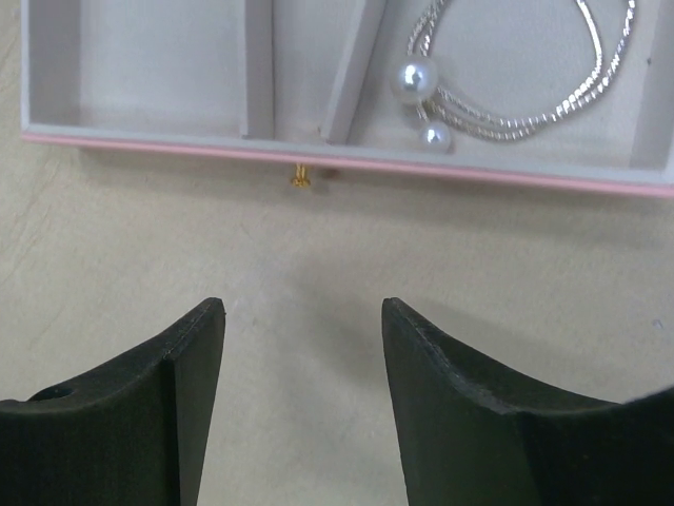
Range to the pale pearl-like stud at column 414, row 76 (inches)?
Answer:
5.7 in
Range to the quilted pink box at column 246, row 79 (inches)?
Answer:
6.0 in
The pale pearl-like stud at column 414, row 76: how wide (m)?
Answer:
0.015 m
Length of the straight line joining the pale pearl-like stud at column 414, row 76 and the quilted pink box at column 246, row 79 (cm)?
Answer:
5.5 cm
